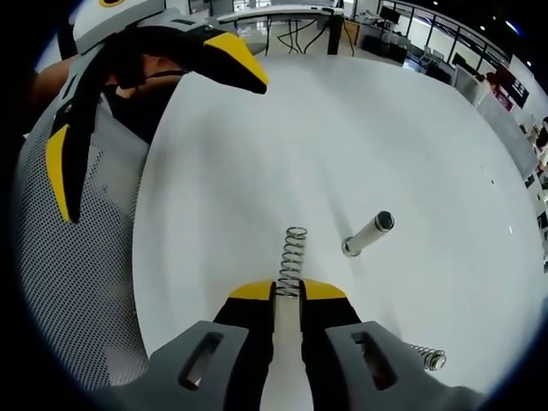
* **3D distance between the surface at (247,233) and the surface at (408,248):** 0.143 m
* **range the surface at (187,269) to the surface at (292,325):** 0.094 m
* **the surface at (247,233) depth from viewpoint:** 0.144 m
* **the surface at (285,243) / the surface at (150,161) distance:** 0.200 m
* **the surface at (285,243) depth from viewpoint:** 0.139 m
